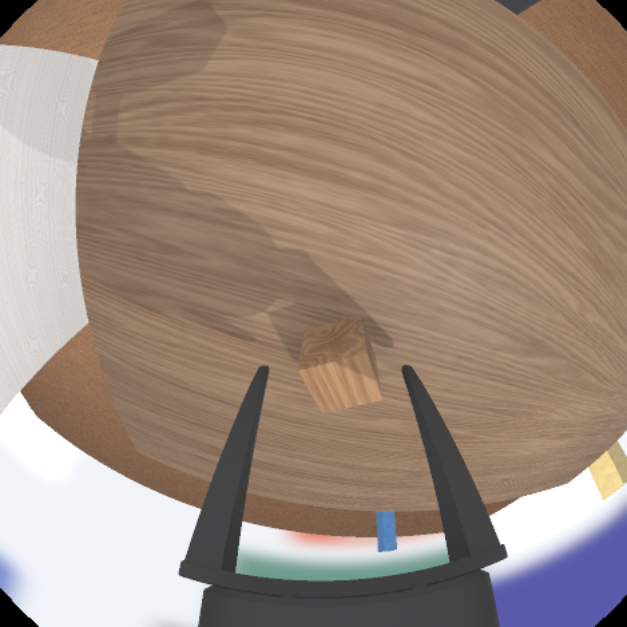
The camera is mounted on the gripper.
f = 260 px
Given the cube near (340,365) and the point at (243,297), return the one closer to the camera.
(A) the cube near (340,365)
(B) the point at (243,297)
Answer: A
Out of the point at (130,405) and the point at (332,226), which is closer in?
(A) the point at (130,405)
(B) the point at (332,226)
Answer: B
I need to know which is nearer the camera, the point at (596,233) or the point at (532,396).
(A) the point at (596,233)
(B) the point at (532,396)
Answer: A
Estimate the distance that separates the cube near (340,365) and the point at (213,245).
(A) 47mm
(B) 92mm
Answer: B
Compare the depth of the point at (213,245) and the point at (416,183); which is closer to the camera?
(A) the point at (416,183)
(B) the point at (213,245)
Answer: A
Estimate the true distance between the point at (243,297) and the point at (130,405).
(A) 307mm
(B) 143mm
(C) 210mm
(D) 98mm
Answer: C
